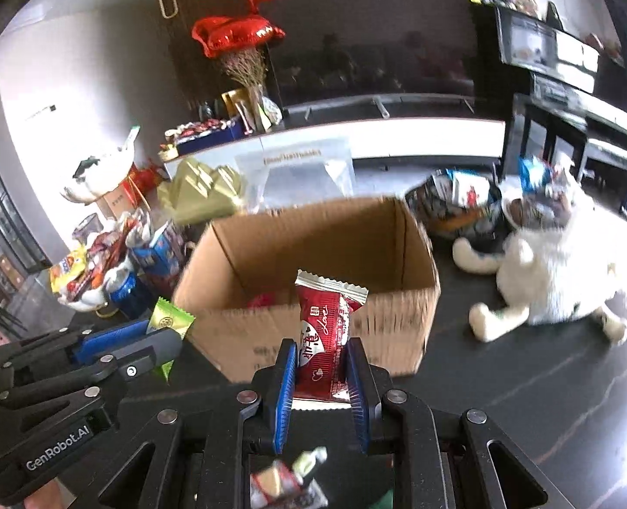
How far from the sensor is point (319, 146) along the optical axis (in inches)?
16.32

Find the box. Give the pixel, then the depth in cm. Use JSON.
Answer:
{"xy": [317, 253], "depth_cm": 34.3}

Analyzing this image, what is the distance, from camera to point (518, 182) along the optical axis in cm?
124.3

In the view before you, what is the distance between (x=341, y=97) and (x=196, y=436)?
64.72 inches

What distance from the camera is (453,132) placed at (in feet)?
3.708

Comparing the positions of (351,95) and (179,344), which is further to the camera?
(351,95)

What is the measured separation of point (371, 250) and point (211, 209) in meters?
0.304

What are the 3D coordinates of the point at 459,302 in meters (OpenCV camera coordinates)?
(0.207, 0.066, 0.336)

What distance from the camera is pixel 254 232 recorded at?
1.061ft

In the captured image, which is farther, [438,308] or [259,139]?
[259,139]

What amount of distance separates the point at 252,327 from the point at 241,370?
0.103 meters

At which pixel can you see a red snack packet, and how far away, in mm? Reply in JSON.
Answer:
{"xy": [323, 340], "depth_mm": 111}

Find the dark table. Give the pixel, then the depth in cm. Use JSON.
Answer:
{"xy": [534, 387], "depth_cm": 21.5}

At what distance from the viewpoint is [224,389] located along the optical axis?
30.7cm

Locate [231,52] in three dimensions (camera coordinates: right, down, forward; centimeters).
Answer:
(-44.5, -109.3, 108.0)

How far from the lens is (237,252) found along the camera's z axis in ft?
1.133

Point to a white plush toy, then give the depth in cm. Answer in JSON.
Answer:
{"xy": [547, 270], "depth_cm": 23.8}

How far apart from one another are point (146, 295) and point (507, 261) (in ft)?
1.868

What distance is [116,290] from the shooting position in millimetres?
334

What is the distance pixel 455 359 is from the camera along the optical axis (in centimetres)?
27.8

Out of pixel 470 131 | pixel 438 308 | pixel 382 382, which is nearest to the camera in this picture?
pixel 382 382
